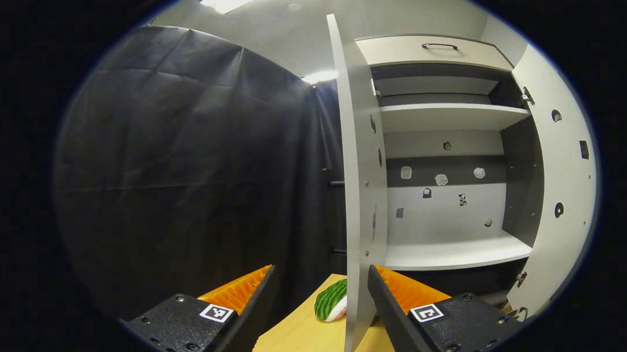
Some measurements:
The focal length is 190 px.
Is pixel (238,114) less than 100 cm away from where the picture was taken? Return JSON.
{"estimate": true}
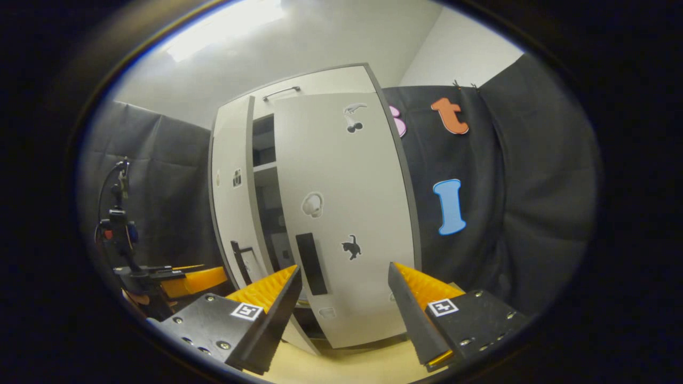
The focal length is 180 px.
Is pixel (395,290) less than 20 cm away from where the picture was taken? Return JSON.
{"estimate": true}
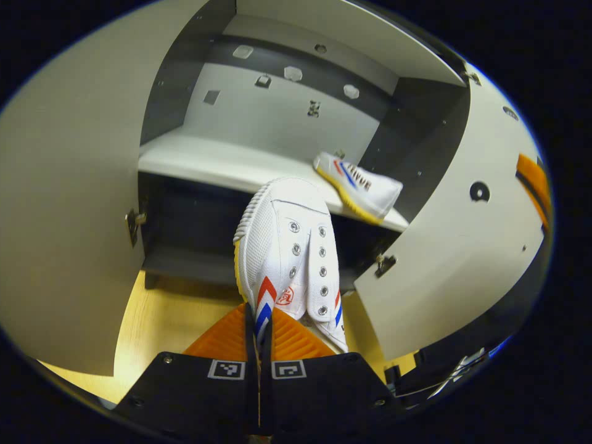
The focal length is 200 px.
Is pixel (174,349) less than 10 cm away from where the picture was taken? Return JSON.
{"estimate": false}
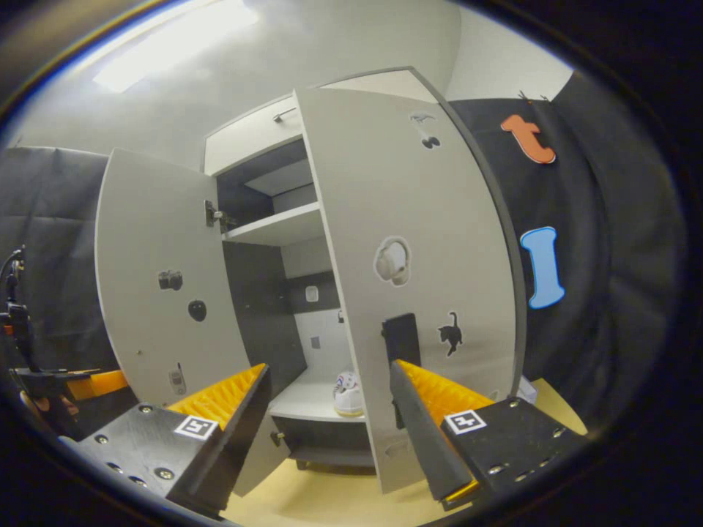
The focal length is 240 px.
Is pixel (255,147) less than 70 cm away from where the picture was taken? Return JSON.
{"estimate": true}
